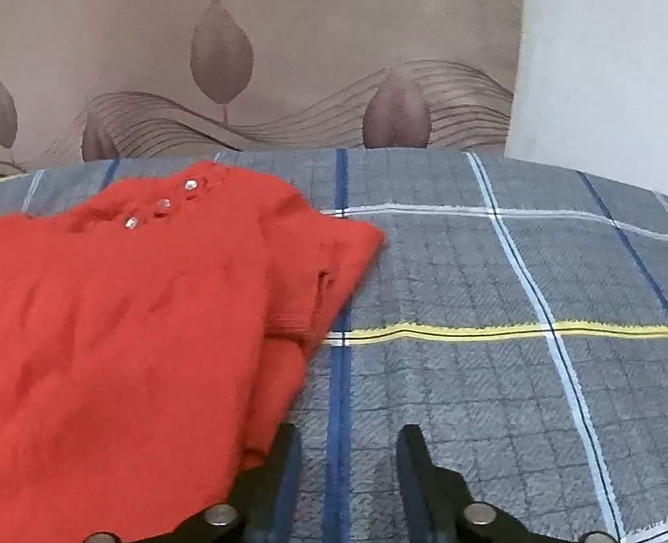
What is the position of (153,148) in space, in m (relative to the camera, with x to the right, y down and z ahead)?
(-0.167, -0.119, 0.346)

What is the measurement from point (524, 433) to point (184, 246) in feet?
0.62

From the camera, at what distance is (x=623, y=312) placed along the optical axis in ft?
0.63

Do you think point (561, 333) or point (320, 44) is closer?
point (561, 333)

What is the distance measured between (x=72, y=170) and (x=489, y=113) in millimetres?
388

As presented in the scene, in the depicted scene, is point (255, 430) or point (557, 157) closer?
point (255, 430)

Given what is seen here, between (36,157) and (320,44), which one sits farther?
(36,157)

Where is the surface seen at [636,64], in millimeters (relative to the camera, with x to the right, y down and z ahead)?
(258, -196, 252)

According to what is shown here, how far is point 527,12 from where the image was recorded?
247 millimetres

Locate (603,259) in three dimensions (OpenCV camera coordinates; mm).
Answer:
(177, -14, 229)

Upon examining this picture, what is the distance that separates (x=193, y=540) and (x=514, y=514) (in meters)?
0.11

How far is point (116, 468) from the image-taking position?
0.11 meters

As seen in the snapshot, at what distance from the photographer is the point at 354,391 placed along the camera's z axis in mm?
158

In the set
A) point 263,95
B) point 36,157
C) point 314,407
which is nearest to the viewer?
point 314,407

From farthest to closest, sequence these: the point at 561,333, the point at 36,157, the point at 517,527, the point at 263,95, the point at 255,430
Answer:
the point at 36,157 → the point at 263,95 → the point at 561,333 → the point at 255,430 → the point at 517,527

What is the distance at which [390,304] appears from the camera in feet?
0.65

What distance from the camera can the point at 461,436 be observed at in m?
0.14

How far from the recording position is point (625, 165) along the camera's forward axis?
31.5 centimetres

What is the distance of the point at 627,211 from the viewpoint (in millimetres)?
279

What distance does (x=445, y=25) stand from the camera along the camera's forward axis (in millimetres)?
266

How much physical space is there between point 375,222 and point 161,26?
0.23m

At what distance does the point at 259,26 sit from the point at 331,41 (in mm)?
56

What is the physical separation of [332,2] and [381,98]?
3.56 inches
